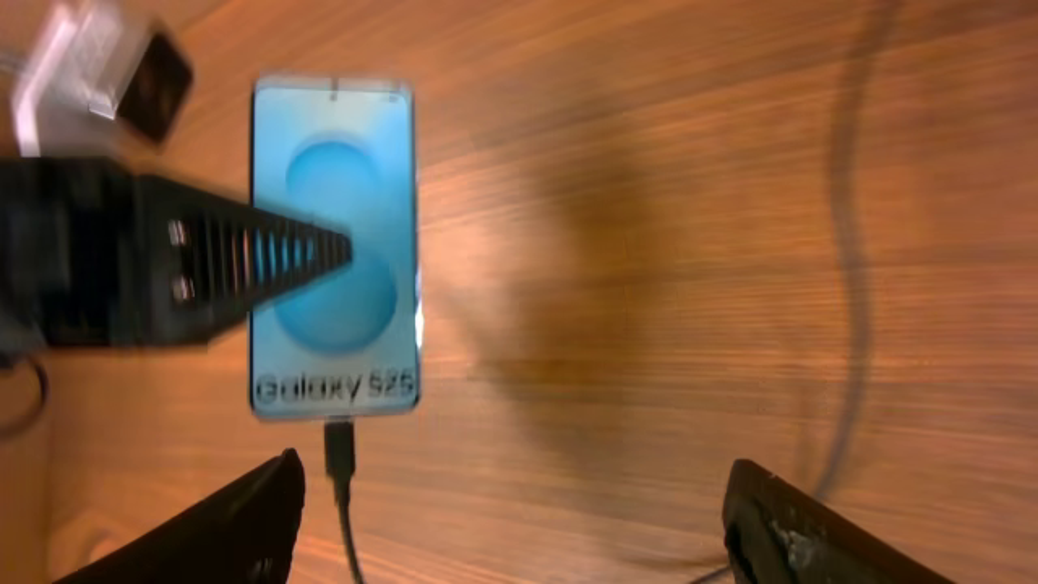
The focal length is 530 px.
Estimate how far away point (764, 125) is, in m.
0.27
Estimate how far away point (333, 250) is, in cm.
21.6
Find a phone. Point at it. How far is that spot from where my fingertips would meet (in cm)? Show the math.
Where the fingertips would meet: at (512, 483), depth ≈ 9.5 cm
Phone: at (336, 333), depth ≈ 21.8 cm
Ahead = object depth - fingertip depth = 21.8 - 9.5 = 12.3 cm
Right of the fingertips ≈ -7.3 cm
Down from the fingertips ≈ -1.7 cm
Straight-line distance = √(ahead² + right² + down²) = √(12.3² + (-7.3)² + (-1.7)²) = 14.4 cm
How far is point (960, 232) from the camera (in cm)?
22.4
